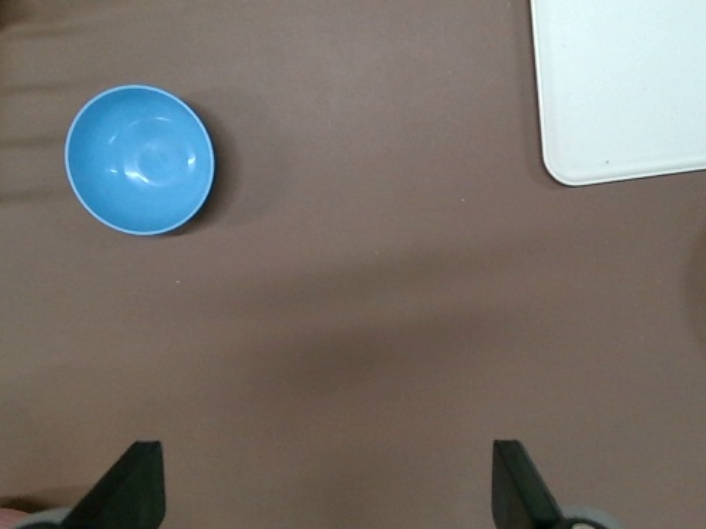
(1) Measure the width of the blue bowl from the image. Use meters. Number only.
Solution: 0.134
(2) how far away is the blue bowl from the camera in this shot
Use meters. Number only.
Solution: 0.535
